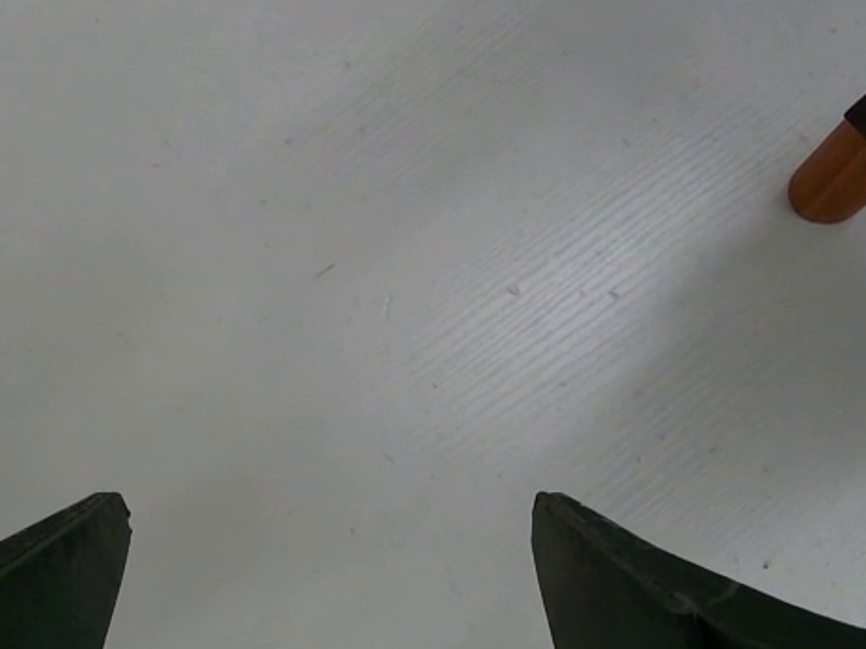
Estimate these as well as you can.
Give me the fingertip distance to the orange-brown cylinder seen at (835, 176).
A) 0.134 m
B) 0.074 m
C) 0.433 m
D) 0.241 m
D)
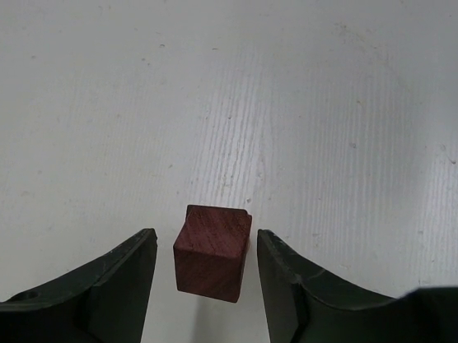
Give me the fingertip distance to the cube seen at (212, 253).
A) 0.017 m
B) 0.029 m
A)
